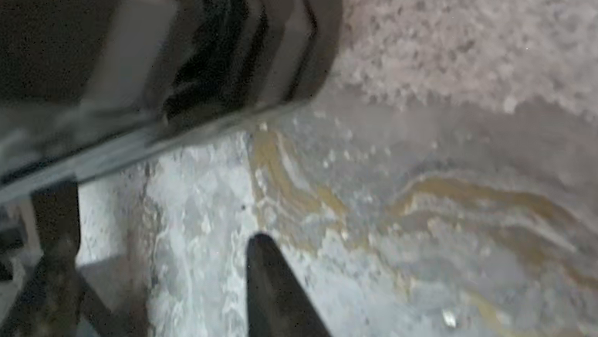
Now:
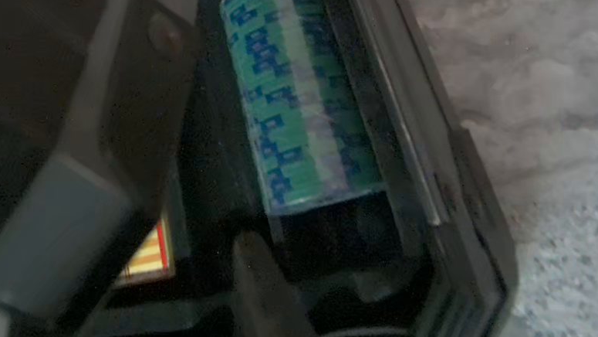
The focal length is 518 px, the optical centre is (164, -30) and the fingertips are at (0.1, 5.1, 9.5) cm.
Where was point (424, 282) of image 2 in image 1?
[235, 28]
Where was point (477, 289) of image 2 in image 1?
[274, 14]
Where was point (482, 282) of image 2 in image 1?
[283, 9]
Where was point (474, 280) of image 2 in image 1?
[269, 3]
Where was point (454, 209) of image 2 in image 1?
out of view
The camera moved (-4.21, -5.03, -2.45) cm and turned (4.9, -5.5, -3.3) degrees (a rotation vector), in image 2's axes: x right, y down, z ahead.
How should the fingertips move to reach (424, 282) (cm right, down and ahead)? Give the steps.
Match in image 1: (235, 28)
Lens distortion: small, but non-square pixels can throw off triangulation
Estimated depth ≈ 12.6 cm
Right of the camera ≈ 6.4 cm
Down from the camera ≈ 7.1 cm
From the fingertips = (right, down, depth) - fingertips = (6.4, 7.1, 12.6) - (0.1, 5.1, 9.5) = (6.3, 2.0, 3.1) cm
If I closed now, would that point be between the fingertips? no
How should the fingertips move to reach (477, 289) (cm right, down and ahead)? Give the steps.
Match in image 1: (274, 14)
Lens distortion: small, but non-square pixels can throw off triangulation
Estimated depth ≈ 11.6 cm
Right of the camera ≈ 7.1 cm
Down from the camera ≈ 6.7 cm
From the fingertips = (right, down, depth) - fingertips = (7.1, 6.7, 11.6) - (0.1, 5.1, 9.5) = (7.0, 1.6, 2.1) cm
If I closed now, would that point be between the fingertips? no
